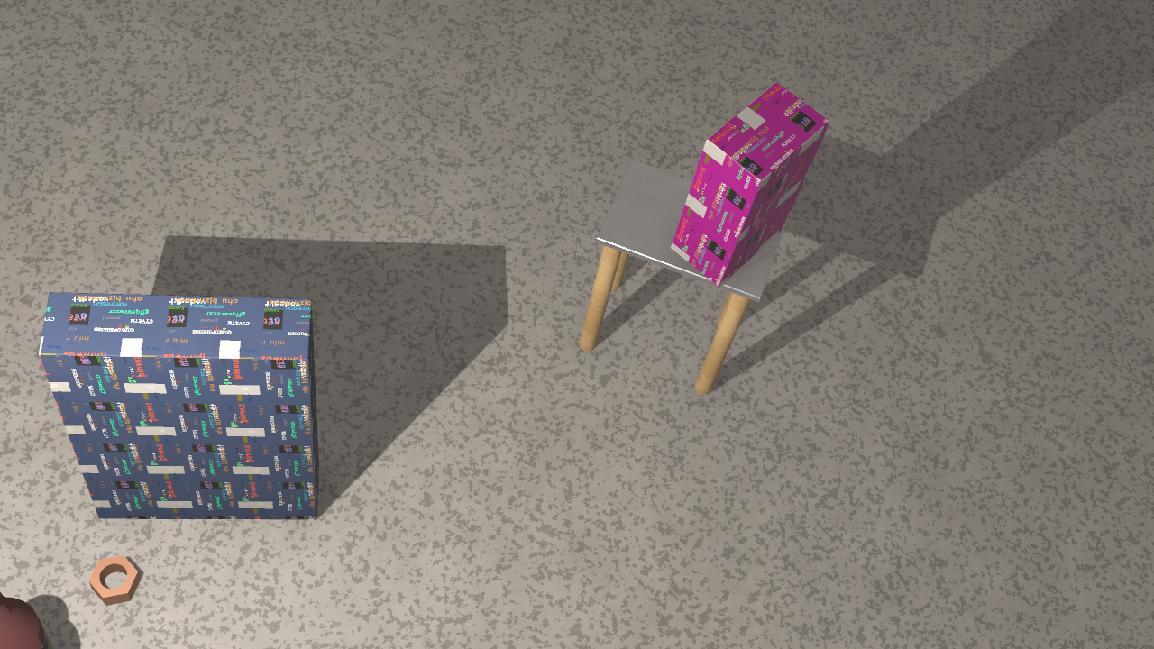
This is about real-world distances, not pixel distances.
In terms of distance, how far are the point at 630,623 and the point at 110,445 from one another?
519 mm

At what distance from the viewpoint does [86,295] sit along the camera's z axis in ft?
3.71

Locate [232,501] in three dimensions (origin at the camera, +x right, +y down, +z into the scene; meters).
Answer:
(-0.330, 0.169, 1.342)

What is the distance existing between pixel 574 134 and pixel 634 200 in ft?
1.07

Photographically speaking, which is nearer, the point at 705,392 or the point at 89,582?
the point at 89,582

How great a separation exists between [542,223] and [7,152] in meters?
0.60

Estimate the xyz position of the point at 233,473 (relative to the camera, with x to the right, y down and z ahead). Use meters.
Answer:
(-0.317, 0.137, 1.292)

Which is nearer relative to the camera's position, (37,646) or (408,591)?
(37,646)

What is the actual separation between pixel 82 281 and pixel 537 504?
54.2 centimetres

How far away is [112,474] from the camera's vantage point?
4.198ft

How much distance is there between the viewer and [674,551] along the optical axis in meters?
1.42

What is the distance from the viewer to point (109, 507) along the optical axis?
4.393ft

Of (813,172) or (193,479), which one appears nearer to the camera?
(193,479)

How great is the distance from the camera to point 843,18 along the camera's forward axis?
1.86 meters

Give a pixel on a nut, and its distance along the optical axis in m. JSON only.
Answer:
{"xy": [108, 569], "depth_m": 1.322}

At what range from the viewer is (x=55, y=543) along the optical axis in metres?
1.34

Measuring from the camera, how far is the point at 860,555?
4.751 ft

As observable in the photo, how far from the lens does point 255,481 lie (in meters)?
1.31
